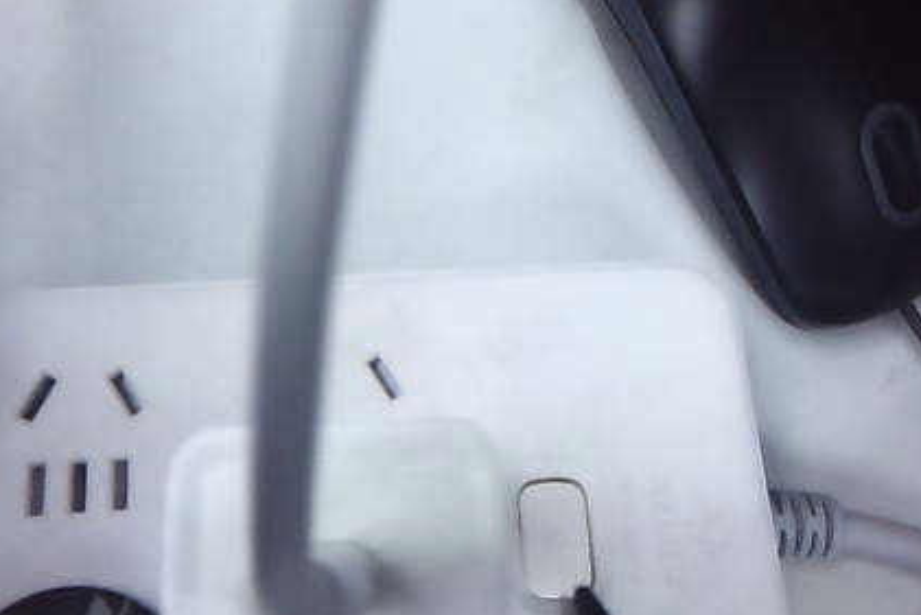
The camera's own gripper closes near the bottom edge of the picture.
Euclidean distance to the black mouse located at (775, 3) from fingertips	132 millimetres
